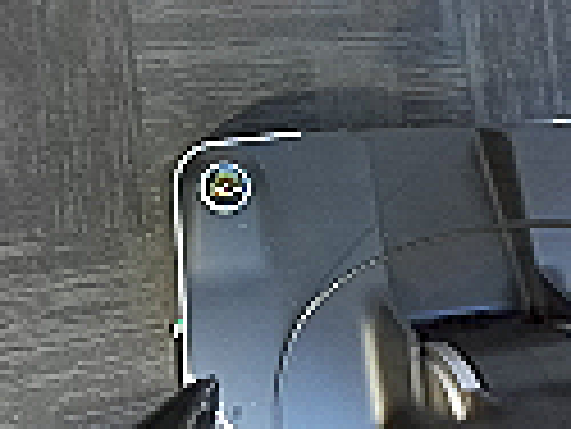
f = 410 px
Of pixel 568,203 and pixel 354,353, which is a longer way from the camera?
pixel 568,203

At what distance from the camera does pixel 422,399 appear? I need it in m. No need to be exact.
0.40 m

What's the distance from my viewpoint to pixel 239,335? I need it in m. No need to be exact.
0.41 m

